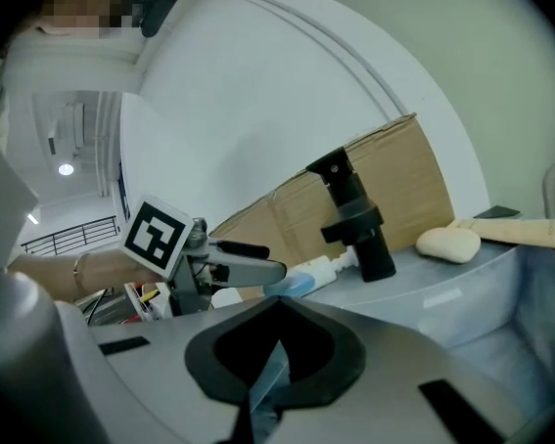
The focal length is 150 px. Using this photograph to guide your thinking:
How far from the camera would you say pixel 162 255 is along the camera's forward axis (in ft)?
0.400

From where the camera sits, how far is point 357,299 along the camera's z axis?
157 mm

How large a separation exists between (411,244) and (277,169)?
0.310m

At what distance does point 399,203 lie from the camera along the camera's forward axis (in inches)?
7.65

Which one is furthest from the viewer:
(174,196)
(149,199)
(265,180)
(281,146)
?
(174,196)

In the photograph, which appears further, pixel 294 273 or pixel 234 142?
pixel 234 142

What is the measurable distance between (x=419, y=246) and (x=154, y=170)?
4.000 feet

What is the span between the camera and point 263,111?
324mm

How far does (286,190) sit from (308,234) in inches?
3.98

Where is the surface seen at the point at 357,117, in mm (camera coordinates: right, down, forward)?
(150, -200, 227)

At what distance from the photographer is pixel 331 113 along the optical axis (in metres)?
0.250

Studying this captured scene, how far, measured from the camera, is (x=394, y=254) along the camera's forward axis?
201 mm

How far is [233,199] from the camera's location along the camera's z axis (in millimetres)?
429

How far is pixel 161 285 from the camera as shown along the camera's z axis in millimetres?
1382

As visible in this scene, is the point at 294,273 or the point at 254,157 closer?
the point at 294,273

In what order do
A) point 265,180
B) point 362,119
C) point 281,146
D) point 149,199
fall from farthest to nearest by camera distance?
1. point 265,180
2. point 281,146
3. point 362,119
4. point 149,199

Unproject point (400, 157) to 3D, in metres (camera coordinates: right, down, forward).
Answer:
(0.190, -0.102, 0.179)

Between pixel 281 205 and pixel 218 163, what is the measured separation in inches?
10.77

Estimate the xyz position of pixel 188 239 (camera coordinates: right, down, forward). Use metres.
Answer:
(-0.098, 0.018, 0.150)

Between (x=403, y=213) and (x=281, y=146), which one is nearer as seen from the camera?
(x=403, y=213)

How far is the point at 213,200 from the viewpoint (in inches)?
18.98

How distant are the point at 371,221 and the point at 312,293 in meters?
0.146

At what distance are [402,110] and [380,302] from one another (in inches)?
11.99
